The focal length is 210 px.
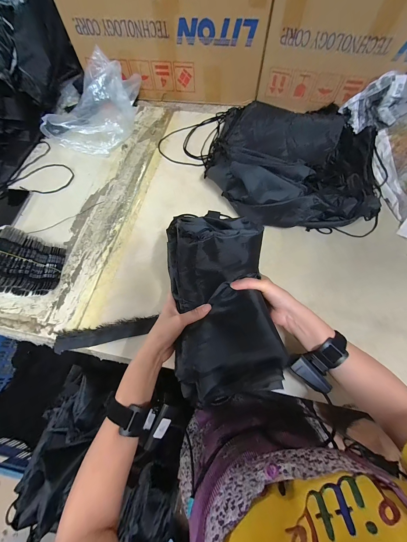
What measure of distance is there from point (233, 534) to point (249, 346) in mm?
166

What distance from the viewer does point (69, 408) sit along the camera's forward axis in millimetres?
484

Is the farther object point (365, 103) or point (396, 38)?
point (365, 103)

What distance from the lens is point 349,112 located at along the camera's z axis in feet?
2.206

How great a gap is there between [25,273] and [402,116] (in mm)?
990

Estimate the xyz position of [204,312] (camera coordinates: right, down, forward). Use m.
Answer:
(0.002, 0.069, 0.359)

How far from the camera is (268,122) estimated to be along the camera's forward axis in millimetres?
648

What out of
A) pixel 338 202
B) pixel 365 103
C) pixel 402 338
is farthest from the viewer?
pixel 365 103

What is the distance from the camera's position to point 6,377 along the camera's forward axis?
917 mm

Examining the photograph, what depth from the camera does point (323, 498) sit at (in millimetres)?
198

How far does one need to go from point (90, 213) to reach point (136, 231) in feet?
0.457

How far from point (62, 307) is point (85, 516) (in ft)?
1.104

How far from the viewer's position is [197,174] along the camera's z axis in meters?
0.611

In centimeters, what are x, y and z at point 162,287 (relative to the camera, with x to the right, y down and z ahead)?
(-8.8, 3.6, 46.5)

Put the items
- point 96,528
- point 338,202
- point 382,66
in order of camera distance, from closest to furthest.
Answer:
point 96,528
point 338,202
point 382,66

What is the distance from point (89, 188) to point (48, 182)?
119 millimetres

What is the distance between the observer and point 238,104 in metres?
0.740

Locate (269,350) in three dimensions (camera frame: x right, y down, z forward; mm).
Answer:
(82, 100, 267)

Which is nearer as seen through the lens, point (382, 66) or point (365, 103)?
point (382, 66)

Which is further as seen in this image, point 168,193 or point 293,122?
point 293,122

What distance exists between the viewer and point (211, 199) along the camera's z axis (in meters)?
0.564

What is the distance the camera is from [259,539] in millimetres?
178

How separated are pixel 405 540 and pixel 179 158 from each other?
754mm
